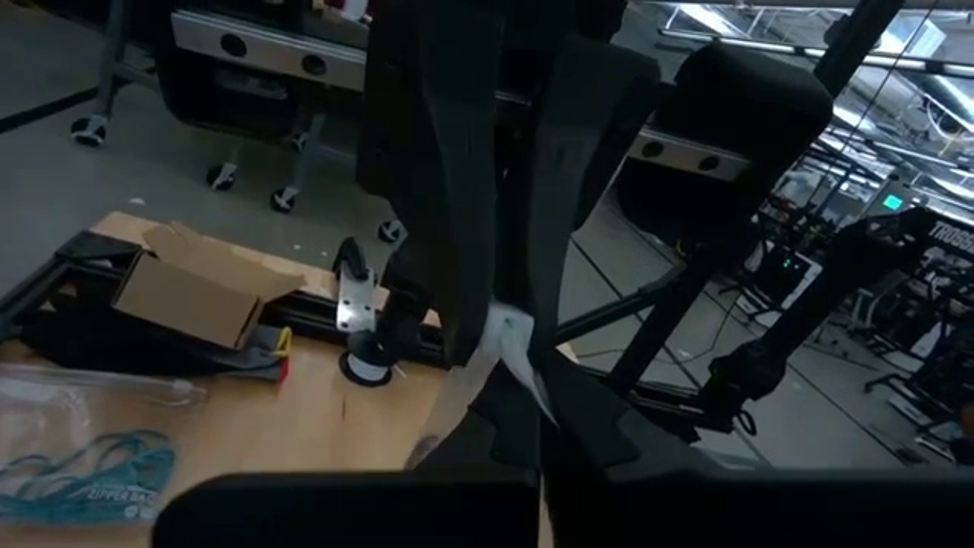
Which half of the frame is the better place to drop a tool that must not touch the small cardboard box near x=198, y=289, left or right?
Right.

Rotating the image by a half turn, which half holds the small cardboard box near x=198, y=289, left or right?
Right.

